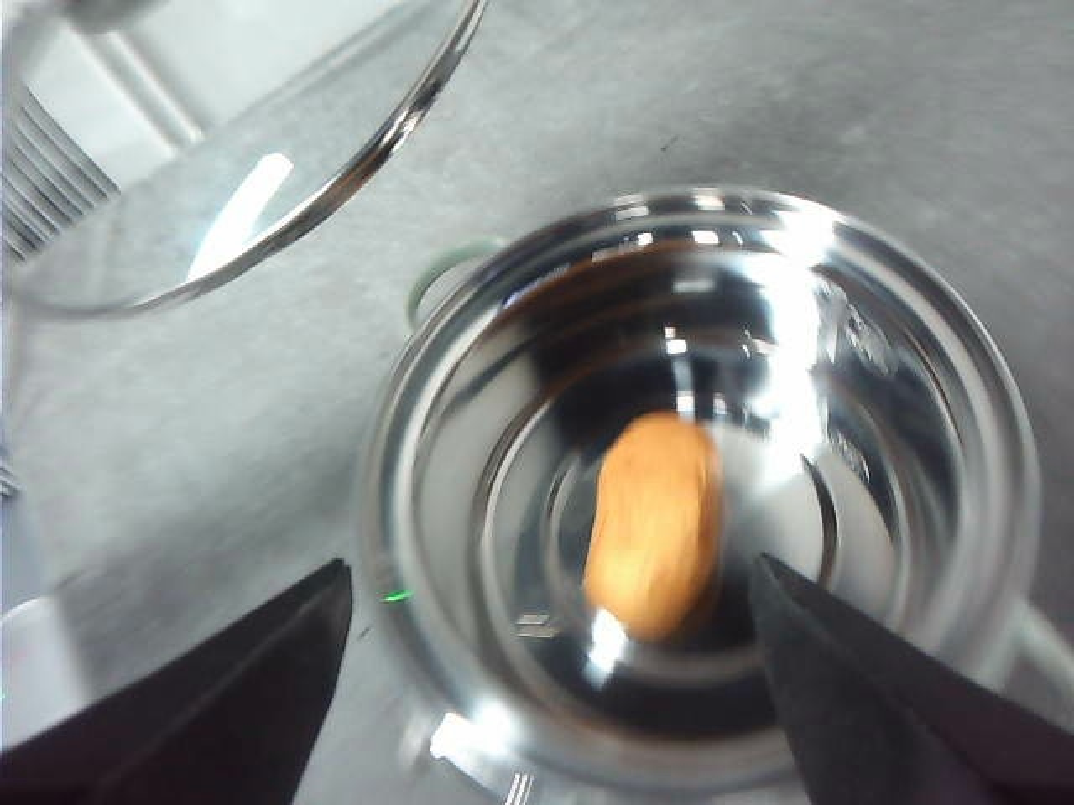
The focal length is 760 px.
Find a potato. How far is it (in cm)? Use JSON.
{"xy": [650, 560], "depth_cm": 29.4}
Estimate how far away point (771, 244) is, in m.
0.314
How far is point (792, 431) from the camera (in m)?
0.365
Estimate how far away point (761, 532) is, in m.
0.358
